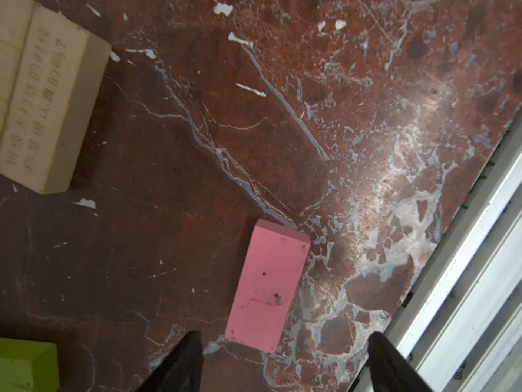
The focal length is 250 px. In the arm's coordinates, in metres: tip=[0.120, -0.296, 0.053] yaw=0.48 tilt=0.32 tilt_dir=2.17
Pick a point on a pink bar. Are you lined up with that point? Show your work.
Pink bar: at (278, 250)
Spot straight below the gripper: (288, 302)
Gap right in the picture ≈ -0.004 m
Gap up in the picture ≈ 0.026 m
Picture right, in the arm's axes = (cos(yaw), sin(yaw)) = (cos(0.48), sin(0.48)) = (0.887, 0.462)
Picture up, in the arm's axes = (-sin(yaw), cos(yaw)) = (-0.462, 0.887)
Move = gap right · picture right + gap up · picture up = -0.004 · (0.887, 0.462) + 0.026 · (-0.462, 0.887) = (-0.016, 0.021) m
Target = tip + move = (0.120, -0.296) + (-0.016, 0.021) = (0.104, -0.275) m
Length of the move = √((-0.016)² + 0.021²) = 0.026 m
Lined up (within 0.02 m)? 0.026 ≥ 0.02, so no
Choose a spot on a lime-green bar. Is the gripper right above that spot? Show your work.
Lime-green bar: at (1, 372)
Spot straight below the gripper: (288, 302)
Gap right in the picture ≈ -0.160 m
Gap up in the picture ≈ -0.042 m
Picture right, in the arm's axes = (cos(yaw), sin(yaw)) = (cos(0.48), sin(0.48)) = (0.887, 0.462)
Picture up, in the arm's axes = (-sin(yaw), cos(yaw)) = (-0.462, 0.887)
Move = gap right · picture right + gap up · picture up = -0.160 · (0.887, 0.462) + (-0.042) · (-0.462, 0.887) = (-0.123, -0.111) m
Target = tip + move = (0.120, -0.296) + (-0.123, -0.111) = (-0.003, -0.407) m
Length of the move = √((-0.123)² + (-0.111)²) = 0.166 m
Lined up (within 0.02 m)? 0.166 ≥ 0.02, so no
